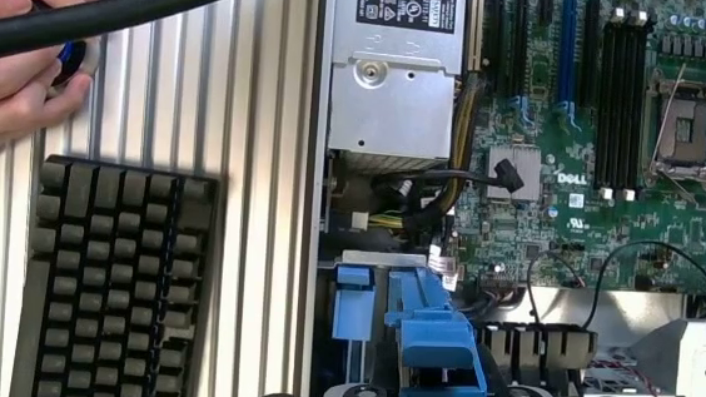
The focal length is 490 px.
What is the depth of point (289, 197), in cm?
40.9
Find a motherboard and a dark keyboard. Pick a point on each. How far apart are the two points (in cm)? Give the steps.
Motherboard: pixel (607, 54), depth ≈ 41.7 cm
Dark keyboard: pixel (120, 234), depth ≈ 36.0 cm
Difference in the image plane ≈ 41.3 cm
Depth difference = 41.7 − 36.0 = 5.7 cm
Total distance = √(difference in the image plane² + depth difference²) = √(41.3² + 5.7²) = 41.7 cm
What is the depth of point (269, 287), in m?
0.407
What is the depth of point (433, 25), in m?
0.251
